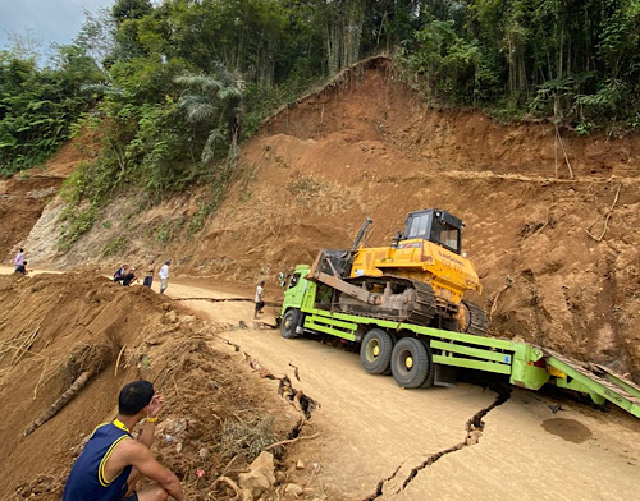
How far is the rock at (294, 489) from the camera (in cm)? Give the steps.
Endpoints: (284, 490), (303, 490)
Actual size ≈ 17.4 cm
Size in pixels = 303 - 284 = 19 px
Focal length ≈ 410 px
Distance from the camera = focal length × actual size / size in pixels = 410 × 17.4 / 19 = 375.5 cm
